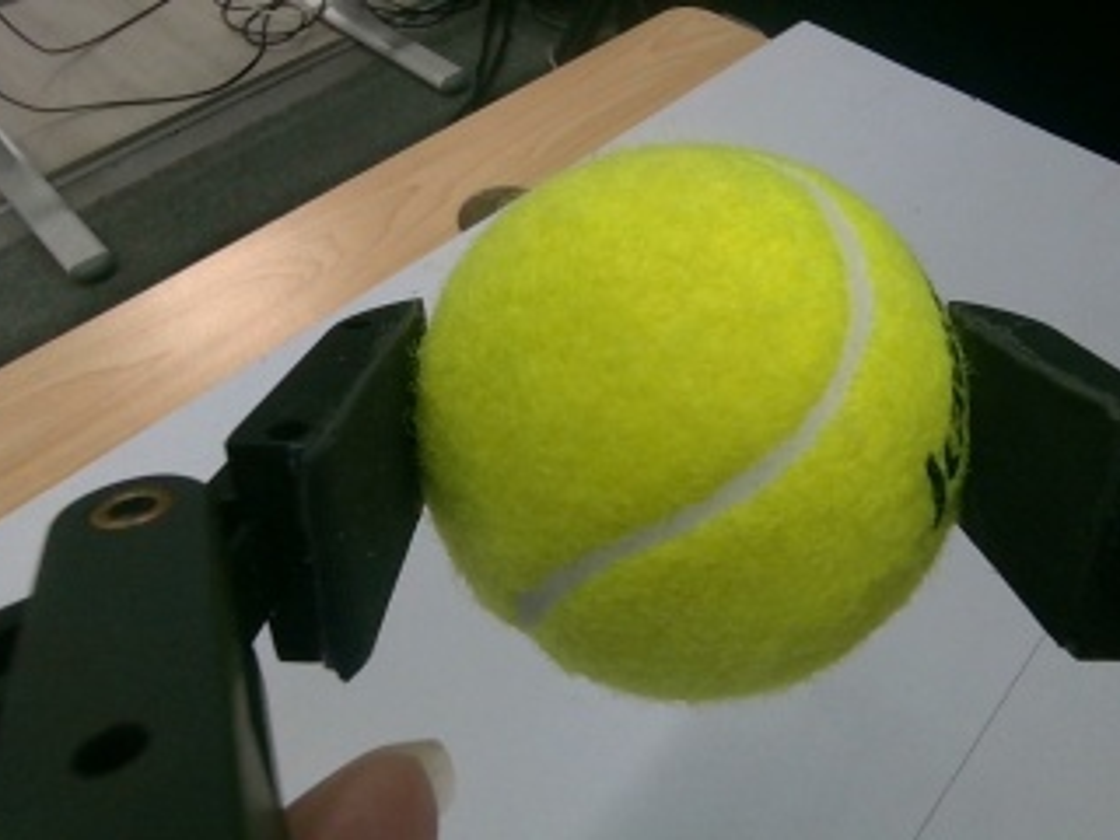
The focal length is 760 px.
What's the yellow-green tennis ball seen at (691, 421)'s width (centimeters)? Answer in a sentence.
Width-wise, the yellow-green tennis ball seen at (691, 421) comes in at 6.7 centimeters.

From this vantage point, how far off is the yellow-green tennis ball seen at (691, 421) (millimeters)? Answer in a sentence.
From the lens, the yellow-green tennis ball seen at (691, 421) is about 79 millimeters away.

